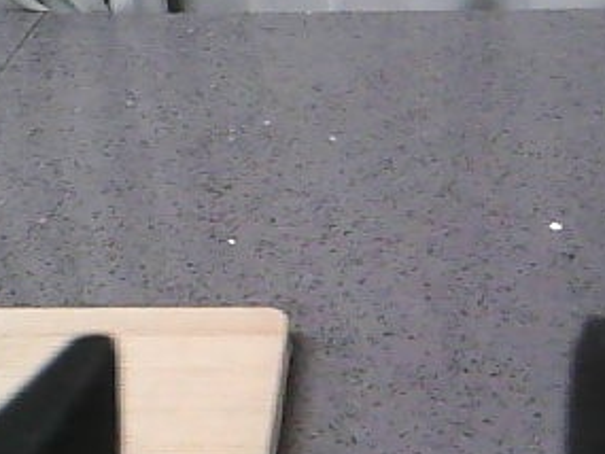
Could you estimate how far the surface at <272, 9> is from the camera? The surface at <272, 9> sits about 28.6 in away.
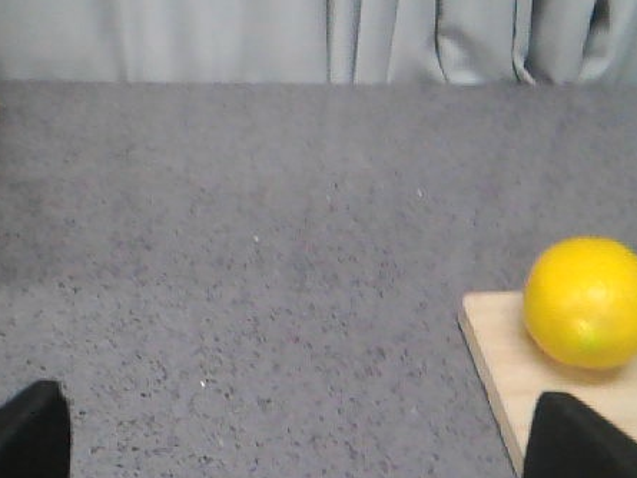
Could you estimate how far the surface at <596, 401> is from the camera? The surface at <596, 401> sits about 14.6 in away.
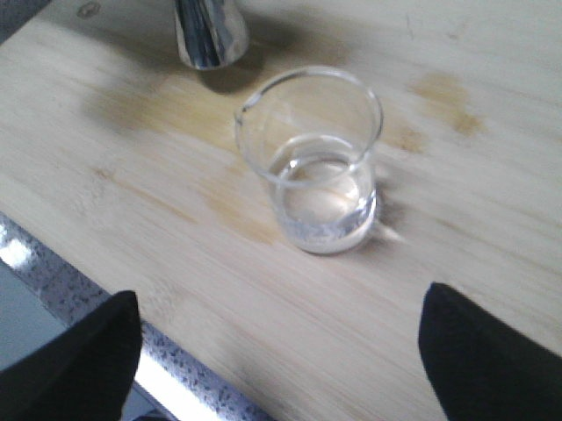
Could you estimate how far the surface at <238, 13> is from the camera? The surface at <238, 13> sits about 8.9 in away.
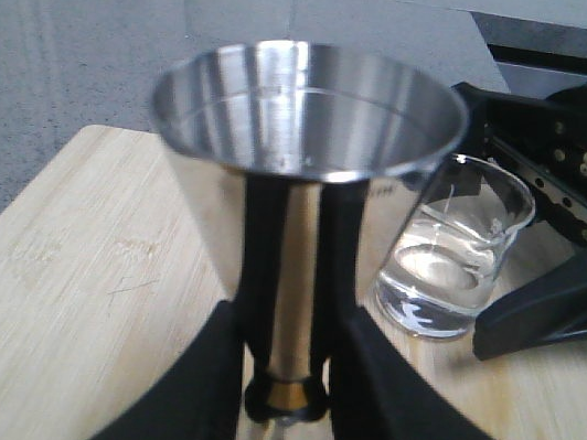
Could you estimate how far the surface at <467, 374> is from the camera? The surface at <467, 374> sits about 8.3 in away.
